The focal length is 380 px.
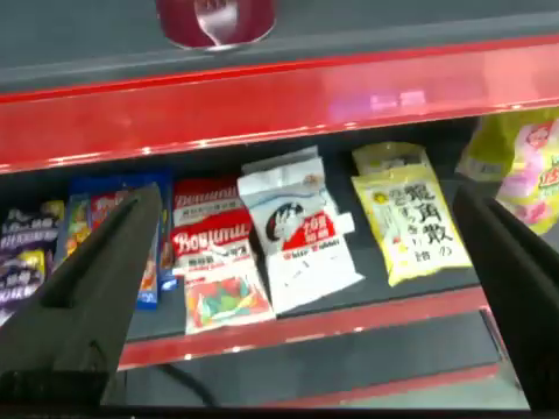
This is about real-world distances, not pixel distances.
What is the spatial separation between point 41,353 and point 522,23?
0.251m

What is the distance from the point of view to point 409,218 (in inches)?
23.73

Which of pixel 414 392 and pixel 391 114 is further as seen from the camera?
pixel 414 392

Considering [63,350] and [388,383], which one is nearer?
[63,350]

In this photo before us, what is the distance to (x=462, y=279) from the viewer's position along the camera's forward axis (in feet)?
1.905

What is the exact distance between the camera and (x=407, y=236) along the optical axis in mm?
586

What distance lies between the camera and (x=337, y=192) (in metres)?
0.659

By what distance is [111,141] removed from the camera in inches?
7.93

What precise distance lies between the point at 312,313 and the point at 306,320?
0.042ft

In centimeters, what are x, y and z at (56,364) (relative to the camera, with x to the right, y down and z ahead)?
(-3.9, 2.7, 6.7)

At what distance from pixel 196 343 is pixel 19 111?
0.417m

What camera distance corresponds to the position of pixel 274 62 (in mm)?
199

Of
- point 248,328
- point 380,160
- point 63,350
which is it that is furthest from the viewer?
point 380,160

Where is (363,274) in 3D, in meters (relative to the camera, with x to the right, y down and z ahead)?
(0.127, 0.098, 0.579)

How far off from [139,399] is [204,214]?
51.6cm

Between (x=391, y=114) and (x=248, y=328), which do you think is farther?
(x=248, y=328)

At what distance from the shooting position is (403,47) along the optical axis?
0.665 feet

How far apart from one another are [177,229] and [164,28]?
41.8 centimetres

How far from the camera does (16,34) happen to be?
216 mm

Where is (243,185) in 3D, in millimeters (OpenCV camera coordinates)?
(-55, -36, 599)

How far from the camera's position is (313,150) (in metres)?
0.683

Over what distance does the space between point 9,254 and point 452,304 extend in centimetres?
68.3

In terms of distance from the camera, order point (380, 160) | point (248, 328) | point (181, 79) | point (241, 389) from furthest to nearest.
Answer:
point (241, 389) > point (380, 160) > point (248, 328) > point (181, 79)
